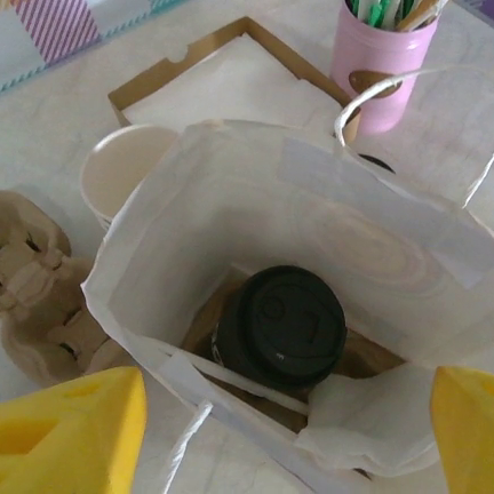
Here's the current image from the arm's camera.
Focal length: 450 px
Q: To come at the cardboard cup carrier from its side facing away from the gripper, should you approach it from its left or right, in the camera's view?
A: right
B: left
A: B
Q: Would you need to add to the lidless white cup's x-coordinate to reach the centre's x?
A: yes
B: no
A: A
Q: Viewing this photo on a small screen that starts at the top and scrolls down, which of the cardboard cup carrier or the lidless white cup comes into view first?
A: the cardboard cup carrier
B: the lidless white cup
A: B
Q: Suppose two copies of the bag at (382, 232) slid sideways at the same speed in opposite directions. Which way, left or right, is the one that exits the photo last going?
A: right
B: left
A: B
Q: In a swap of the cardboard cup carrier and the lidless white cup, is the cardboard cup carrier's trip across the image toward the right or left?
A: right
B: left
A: A
